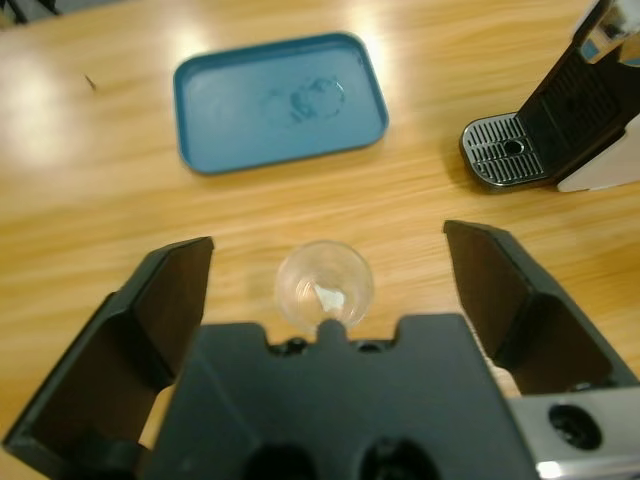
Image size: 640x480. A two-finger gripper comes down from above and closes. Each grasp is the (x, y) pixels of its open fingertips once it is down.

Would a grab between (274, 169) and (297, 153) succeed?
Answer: No

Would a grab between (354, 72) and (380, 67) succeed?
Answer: Yes

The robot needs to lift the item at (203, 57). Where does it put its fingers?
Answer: [[283, 149], [289, 174]]

